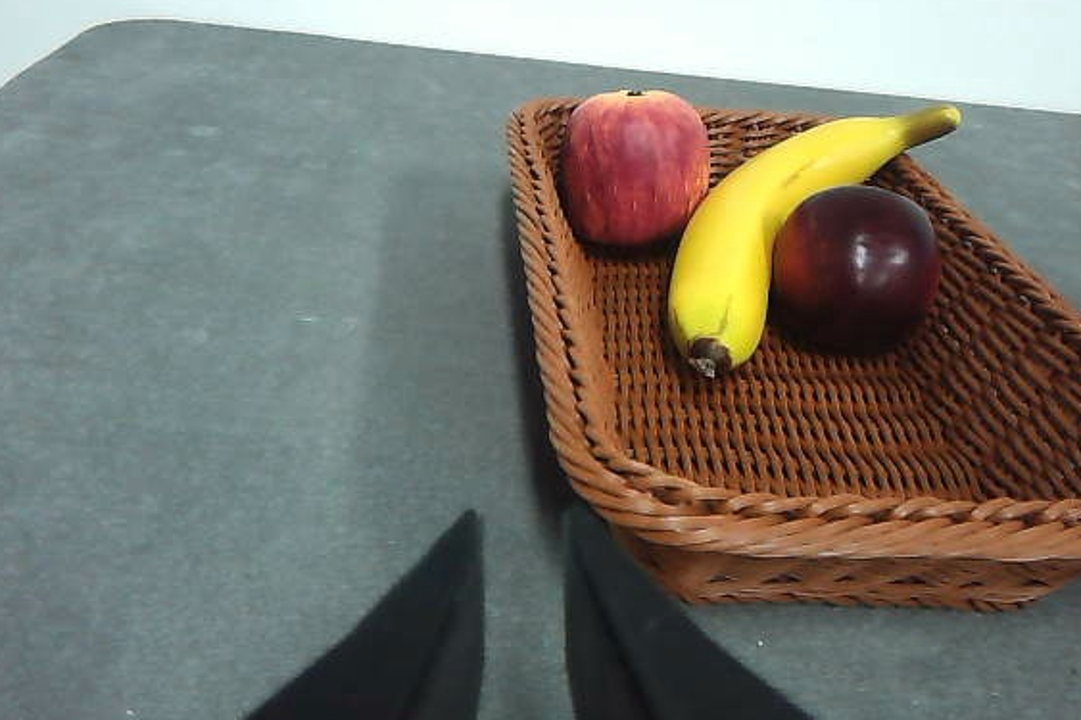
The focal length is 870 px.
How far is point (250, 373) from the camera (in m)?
0.33
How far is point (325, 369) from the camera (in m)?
0.33
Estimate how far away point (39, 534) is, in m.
0.25
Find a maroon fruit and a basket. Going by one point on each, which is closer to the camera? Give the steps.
Maroon fruit: pixel (857, 264), depth ≈ 33.4 cm
Basket: pixel (607, 440), depth ≈ 22.5 cm
Comparison: 22.5 < 33.4
Closer to the camera: basket
